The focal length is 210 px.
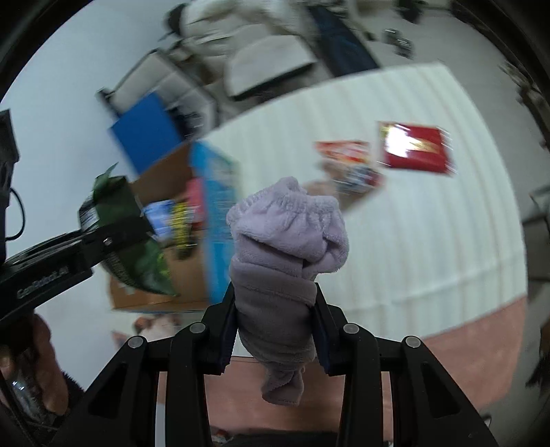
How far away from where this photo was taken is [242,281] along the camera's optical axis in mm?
86

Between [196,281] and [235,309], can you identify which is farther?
[196,281]

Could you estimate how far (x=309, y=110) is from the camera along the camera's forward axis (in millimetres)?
295

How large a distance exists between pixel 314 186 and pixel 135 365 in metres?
0.281

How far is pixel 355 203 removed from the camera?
26.1 cm

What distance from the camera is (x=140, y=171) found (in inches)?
32.03

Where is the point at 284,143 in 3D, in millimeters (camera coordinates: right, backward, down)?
(22, -309, -138)

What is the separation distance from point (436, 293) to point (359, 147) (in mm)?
221

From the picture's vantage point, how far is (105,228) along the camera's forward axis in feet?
0.416

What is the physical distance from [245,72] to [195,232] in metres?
0.813

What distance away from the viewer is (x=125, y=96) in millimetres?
653

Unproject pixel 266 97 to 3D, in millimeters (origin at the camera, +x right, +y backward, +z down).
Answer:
(-23, -1089, -810)

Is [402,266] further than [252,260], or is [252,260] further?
[402,266]

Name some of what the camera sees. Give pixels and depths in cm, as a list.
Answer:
- box [186, 275]: 36.2 cm
- rolled lilac sock [285, 248]: 8.1 cm
- green bag [116, 200]: 14.3 cm

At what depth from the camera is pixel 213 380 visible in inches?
13.13

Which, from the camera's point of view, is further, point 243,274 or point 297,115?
point 297,115

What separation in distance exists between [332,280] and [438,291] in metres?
0.147

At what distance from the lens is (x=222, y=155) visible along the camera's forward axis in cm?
31.9
